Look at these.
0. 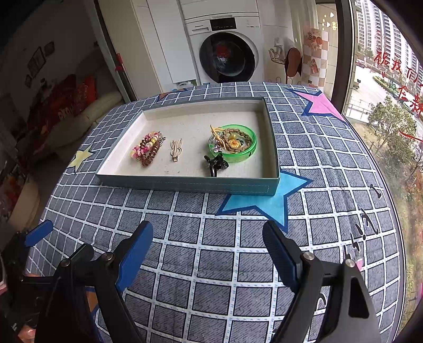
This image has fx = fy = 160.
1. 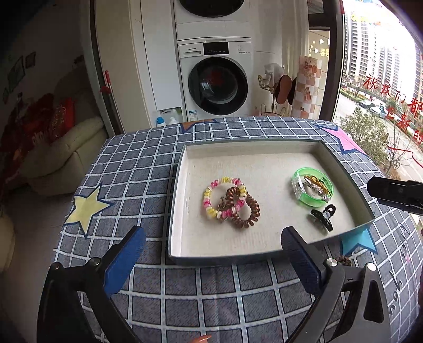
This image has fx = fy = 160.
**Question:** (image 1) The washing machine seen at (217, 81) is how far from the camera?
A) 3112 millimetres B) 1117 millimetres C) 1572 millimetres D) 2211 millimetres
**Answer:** B

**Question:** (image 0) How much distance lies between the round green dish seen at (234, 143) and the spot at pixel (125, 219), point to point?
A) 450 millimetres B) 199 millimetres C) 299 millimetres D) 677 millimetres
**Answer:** B

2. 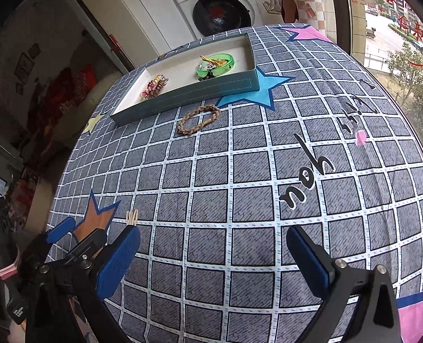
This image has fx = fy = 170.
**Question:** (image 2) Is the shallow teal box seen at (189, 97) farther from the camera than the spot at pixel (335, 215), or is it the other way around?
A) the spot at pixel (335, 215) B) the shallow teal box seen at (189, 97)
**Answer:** B

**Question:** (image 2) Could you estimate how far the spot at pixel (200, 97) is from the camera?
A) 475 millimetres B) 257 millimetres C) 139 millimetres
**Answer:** B

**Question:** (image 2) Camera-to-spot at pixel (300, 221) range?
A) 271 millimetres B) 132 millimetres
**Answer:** B

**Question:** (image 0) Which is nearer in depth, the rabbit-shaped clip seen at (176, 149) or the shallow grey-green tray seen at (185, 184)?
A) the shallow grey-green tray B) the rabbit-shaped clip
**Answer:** A

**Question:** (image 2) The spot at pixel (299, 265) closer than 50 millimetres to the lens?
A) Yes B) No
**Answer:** B

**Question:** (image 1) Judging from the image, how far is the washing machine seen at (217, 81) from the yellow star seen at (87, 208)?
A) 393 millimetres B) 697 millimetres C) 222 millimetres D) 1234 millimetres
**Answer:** D

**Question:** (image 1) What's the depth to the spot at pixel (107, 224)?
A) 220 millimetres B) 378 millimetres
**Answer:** A

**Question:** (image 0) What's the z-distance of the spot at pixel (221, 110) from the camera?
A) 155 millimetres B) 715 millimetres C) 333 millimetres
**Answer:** C

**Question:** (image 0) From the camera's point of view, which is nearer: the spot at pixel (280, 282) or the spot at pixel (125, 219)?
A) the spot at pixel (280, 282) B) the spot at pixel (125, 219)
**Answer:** A

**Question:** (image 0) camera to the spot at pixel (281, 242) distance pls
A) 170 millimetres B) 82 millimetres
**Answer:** B

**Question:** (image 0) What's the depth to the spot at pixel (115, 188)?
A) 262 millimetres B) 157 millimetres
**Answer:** A

